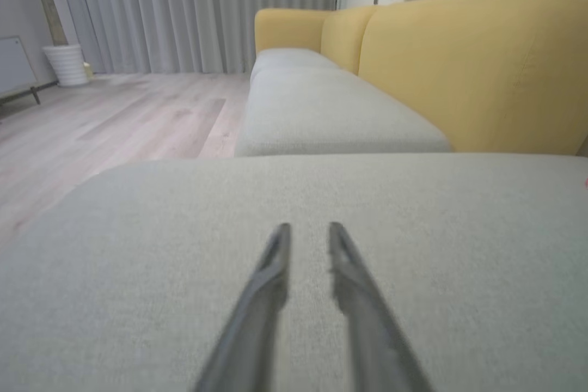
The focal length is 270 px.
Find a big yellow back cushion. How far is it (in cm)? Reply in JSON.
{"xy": [505, 67], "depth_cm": 57.3}
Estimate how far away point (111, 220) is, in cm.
30.5
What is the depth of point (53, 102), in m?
2.09
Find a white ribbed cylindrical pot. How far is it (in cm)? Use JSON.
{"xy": [65, 56], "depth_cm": 241.8}
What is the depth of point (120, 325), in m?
0.20
